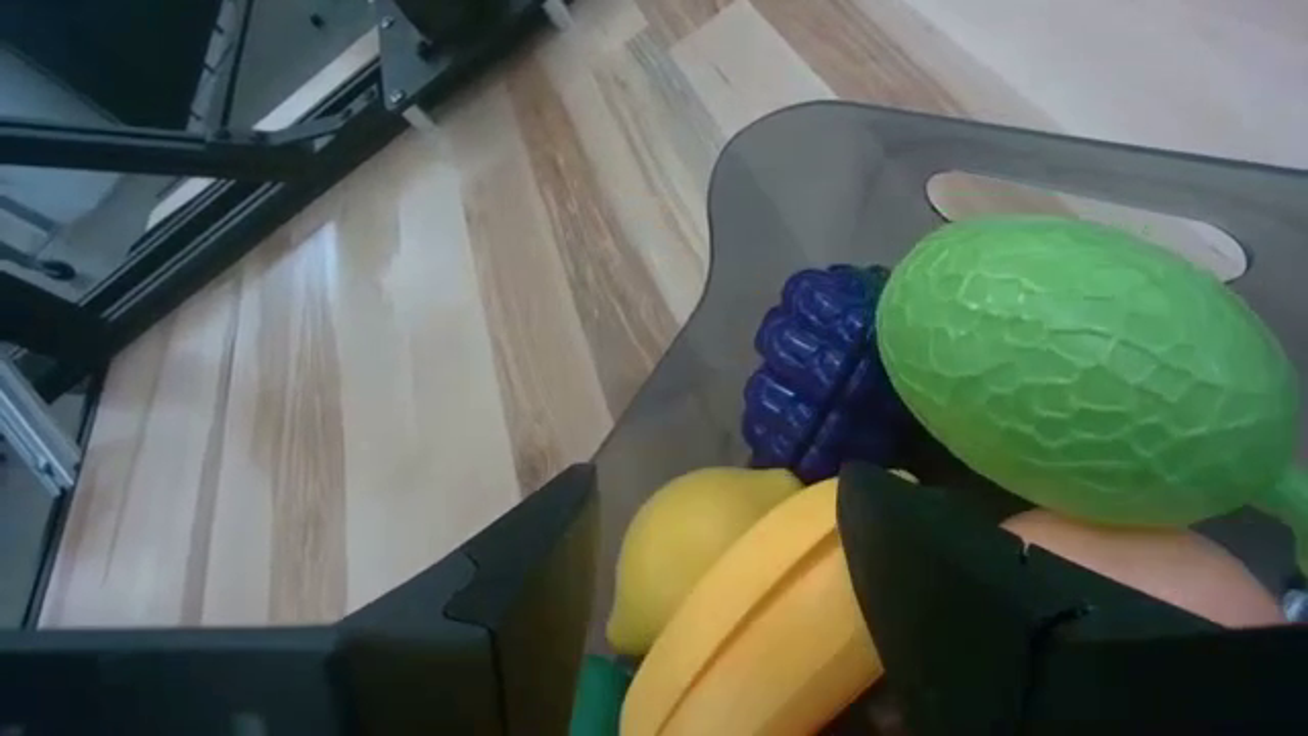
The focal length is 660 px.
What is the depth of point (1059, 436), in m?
0.107
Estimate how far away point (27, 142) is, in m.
0.368
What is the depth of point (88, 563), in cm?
36.9
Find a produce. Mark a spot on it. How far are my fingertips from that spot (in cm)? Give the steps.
Where the fingertips would meet: at (720, 483), depth ≈ 10.9 cm
Produce: at (1092, 371), depth ≈ 10.3 cm
Forward = object depth - fingertip depth = 10.3 - 10.9 = -0.6 cm
Right of the fingertips ≈ 5.8 cm
Down from the fingertips ≈ -1.8 cm
Total distance = √(forward² + right² + down²) = √((-0.6)² + 5.8² + (-1.8)²) = 6.1 cm
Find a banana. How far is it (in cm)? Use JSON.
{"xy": [761, 663], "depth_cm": 12.4}
